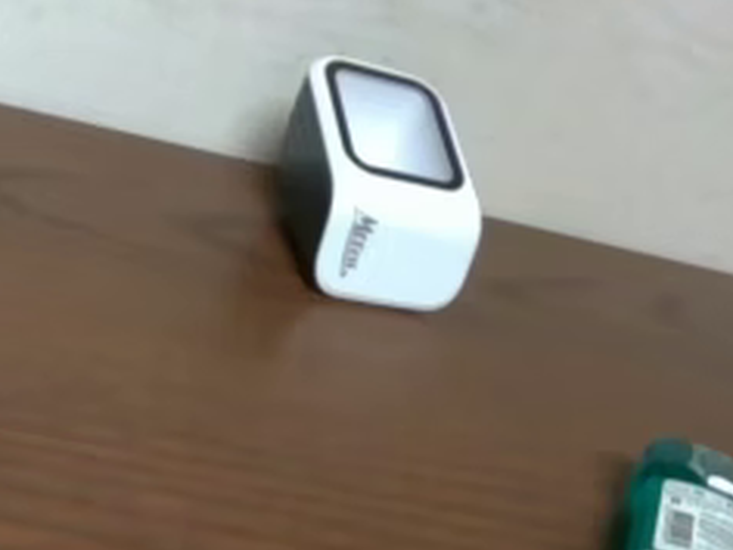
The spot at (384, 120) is 8cm above the work surface.
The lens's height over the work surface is 24cm.
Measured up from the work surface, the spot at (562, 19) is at 13cm.
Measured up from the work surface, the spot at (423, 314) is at 0cm.
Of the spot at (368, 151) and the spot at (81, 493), the spot at (81, 493) is lower.
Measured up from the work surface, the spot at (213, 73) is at 5cm.
